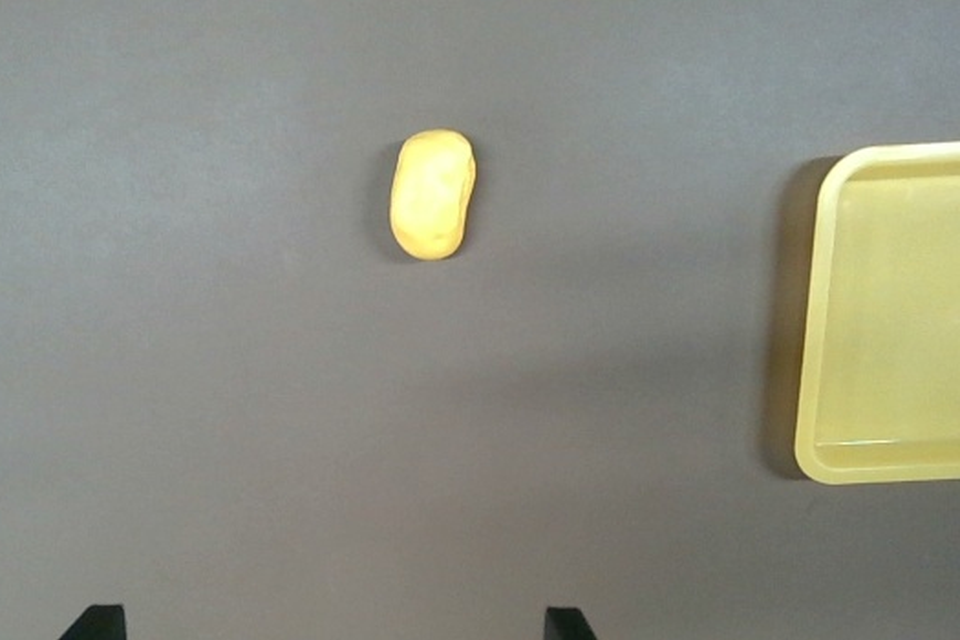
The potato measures 5.8 cm across.
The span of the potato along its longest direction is 9.3 cm.
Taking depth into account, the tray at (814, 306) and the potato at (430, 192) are 30.8 cm apart.
